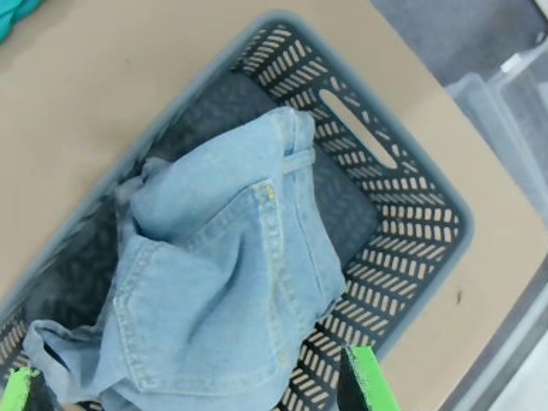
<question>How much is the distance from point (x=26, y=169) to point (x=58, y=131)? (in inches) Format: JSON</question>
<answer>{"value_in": 1.6}</answer>
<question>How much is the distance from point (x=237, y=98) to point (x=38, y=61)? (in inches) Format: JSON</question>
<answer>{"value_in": 6.7}</answer>
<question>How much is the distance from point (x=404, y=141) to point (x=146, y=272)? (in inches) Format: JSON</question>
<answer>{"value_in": 7.5}</answer>
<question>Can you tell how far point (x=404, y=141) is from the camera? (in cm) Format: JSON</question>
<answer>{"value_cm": 34.3}</answer>
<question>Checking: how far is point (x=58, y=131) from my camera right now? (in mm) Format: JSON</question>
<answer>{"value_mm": 388}</answer>
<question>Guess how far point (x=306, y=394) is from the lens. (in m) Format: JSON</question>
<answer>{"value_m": 0.363}</answer>
